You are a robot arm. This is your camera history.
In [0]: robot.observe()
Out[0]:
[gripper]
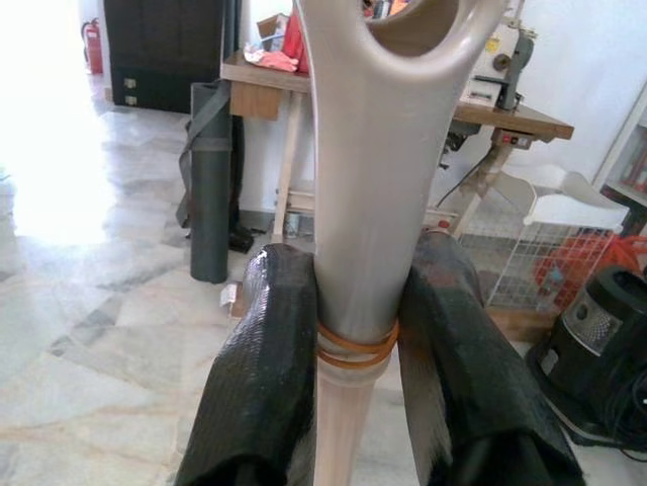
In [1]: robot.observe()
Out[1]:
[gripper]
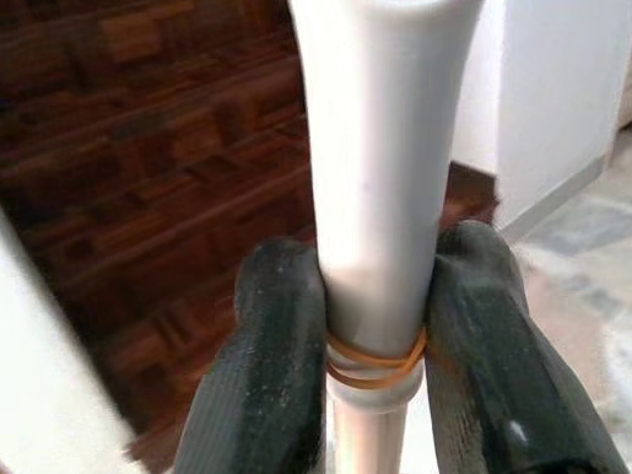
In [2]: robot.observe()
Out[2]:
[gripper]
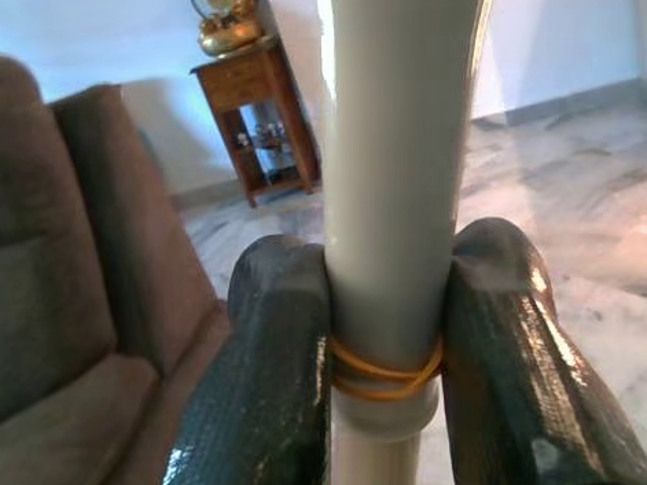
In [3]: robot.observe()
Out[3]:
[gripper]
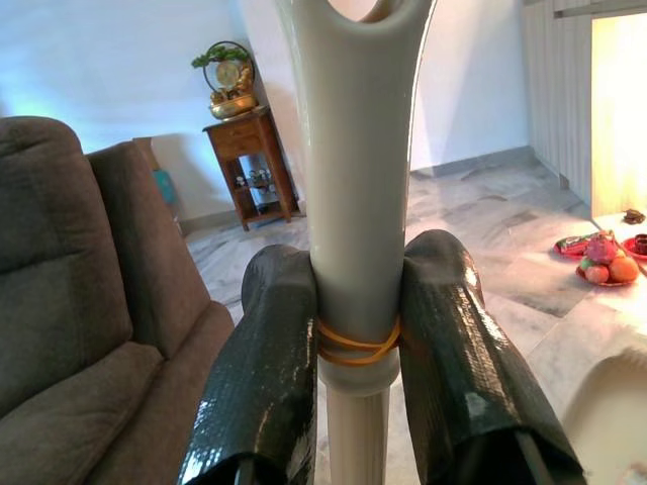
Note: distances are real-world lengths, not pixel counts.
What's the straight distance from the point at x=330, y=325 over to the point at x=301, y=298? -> 0.5 inches
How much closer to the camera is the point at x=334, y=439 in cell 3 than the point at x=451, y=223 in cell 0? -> 59.6 inches
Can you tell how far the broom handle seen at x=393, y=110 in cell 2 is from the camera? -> 2.7 inches
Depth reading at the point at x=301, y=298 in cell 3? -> 3.0 inches
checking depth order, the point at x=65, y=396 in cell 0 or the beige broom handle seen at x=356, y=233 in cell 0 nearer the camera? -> the beige broom handle seen at x=356, y=233 in cell 0
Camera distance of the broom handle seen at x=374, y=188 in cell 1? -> 2.8 inches
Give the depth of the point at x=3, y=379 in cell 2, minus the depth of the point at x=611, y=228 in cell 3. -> -32.0 inches
